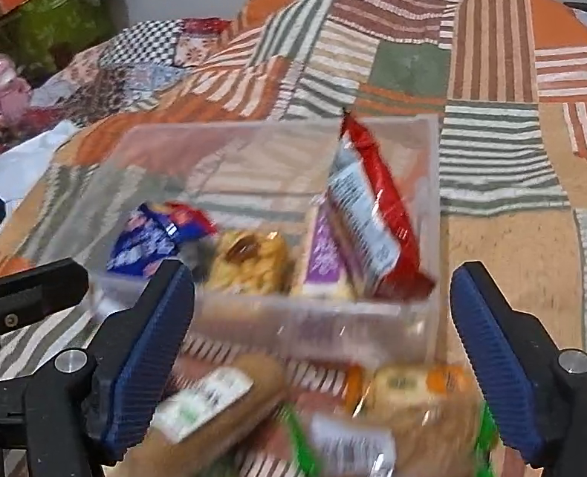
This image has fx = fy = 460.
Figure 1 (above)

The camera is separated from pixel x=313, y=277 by 29.7 cm.
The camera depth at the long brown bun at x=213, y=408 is 22.0 cm.
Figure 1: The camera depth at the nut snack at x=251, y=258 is 30.9 cm.
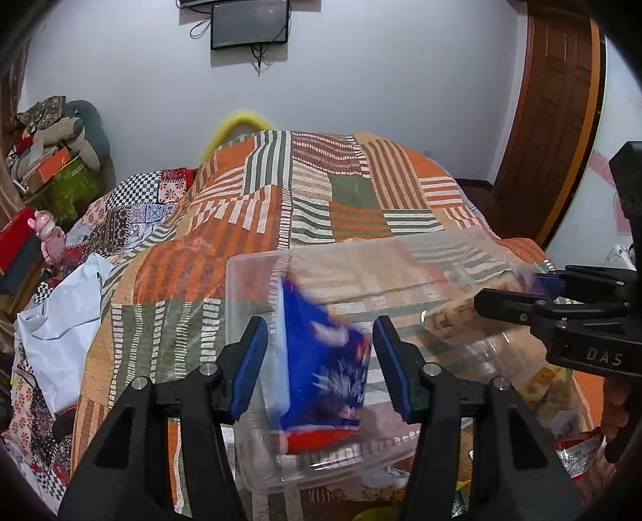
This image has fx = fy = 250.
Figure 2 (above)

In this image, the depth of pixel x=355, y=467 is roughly 13.2 cm.
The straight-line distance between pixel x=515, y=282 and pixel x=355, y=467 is 17.8 cm.
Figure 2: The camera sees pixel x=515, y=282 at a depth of 13.7 cm.
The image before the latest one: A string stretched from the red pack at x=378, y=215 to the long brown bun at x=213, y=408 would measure 12.9 cm.
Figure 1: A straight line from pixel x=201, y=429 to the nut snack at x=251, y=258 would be 13.0 cm long.
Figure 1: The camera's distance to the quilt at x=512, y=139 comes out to 48.7 cm.
